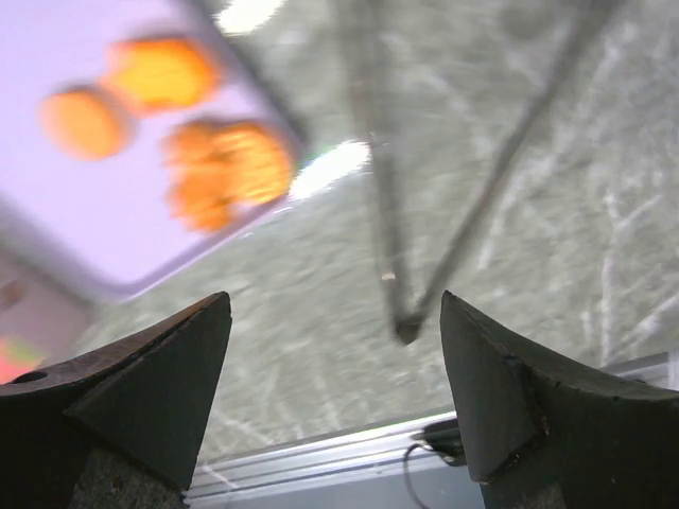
If you stood where the camera is, facing the same way, which way, left or right, would you turn your head to look straight at the round orange cookie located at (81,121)?
Answer:
left
With sorted(objs, key=lambda o: o.x), would the round orange cookie appear before or after a detection at the image's centre column?
Answer:
before
